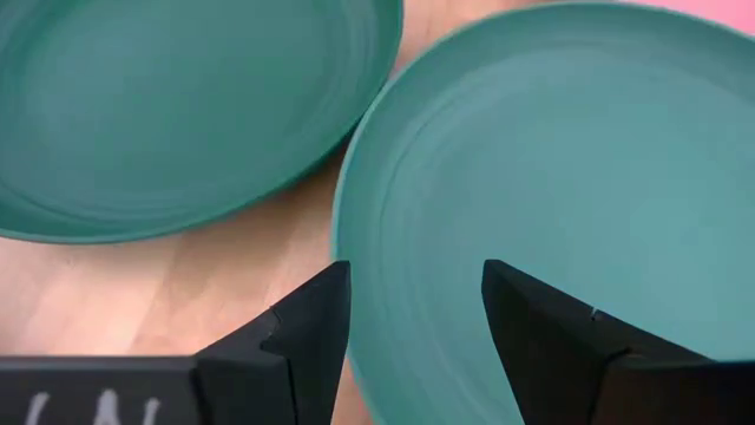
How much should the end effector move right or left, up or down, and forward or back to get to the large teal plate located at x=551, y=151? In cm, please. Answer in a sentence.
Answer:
Travel 7.6 centimeters to the right, 2.0 centimeters up and 9.7 centimeters forward.
